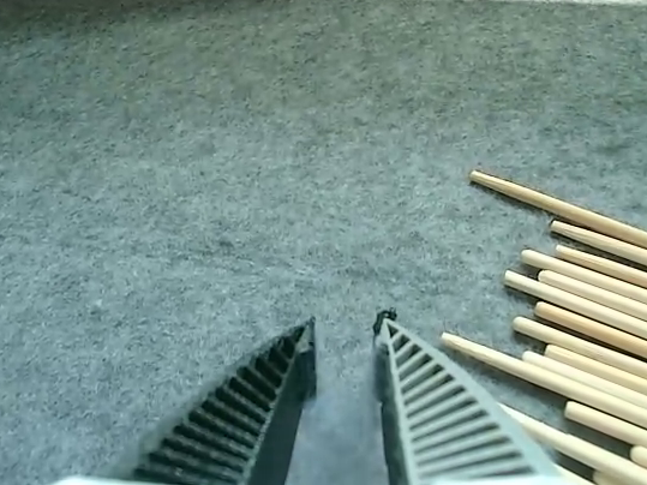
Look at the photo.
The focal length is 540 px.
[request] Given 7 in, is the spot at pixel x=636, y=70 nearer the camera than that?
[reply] No
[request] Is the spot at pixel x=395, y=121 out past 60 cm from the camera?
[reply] No
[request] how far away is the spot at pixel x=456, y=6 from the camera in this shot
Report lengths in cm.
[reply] The camera is 31.9 cm from the spot at pixel x=456, y=6.
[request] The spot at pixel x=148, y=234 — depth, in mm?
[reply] Estimated at 254 mm.
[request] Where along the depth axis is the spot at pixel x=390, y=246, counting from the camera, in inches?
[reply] 8.9 in or so.
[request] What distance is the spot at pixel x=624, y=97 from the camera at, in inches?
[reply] The depth is 9.9 in.
